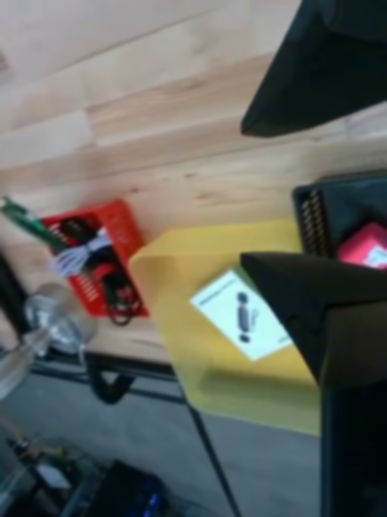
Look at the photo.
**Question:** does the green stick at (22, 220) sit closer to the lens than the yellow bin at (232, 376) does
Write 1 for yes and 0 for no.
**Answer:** 1

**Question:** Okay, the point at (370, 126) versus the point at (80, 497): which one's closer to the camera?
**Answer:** Pretty sure it's the point at (370, 126).

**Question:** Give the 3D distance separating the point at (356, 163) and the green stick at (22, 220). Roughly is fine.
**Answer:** I get 35 centimeters.

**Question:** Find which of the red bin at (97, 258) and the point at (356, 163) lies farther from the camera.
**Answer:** The red bin at (97, 258), it's more distant.

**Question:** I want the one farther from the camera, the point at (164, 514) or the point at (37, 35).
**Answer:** The point at (164, 514) is the farther one.

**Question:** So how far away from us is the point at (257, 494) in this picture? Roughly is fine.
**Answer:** Maybe 262 centimeters.

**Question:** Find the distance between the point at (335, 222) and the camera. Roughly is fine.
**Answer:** Looks like 33 centimeters.

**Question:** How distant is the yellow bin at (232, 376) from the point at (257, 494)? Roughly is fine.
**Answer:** roughly 261 centimeters

